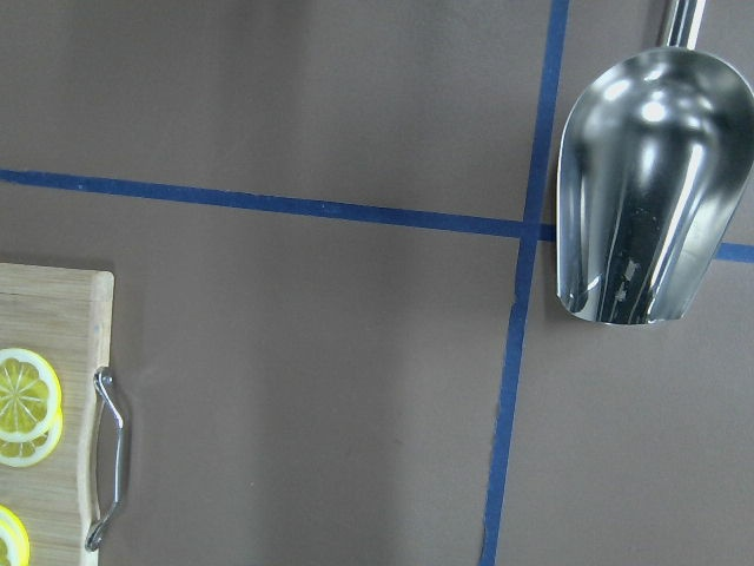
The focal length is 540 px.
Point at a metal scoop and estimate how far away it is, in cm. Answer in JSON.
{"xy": [642, 199], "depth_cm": 29.6}
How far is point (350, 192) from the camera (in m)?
0.338
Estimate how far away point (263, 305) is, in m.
0.347
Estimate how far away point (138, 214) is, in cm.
35.3
